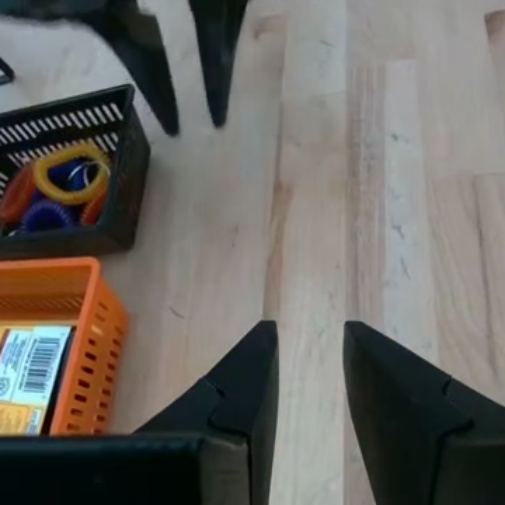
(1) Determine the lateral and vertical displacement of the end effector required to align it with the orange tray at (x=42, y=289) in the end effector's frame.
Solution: Shift 143 mm left and 55 mm down.
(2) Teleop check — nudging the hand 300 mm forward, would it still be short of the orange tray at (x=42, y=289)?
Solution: No
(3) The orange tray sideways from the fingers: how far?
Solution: I'd say 143 mm left.
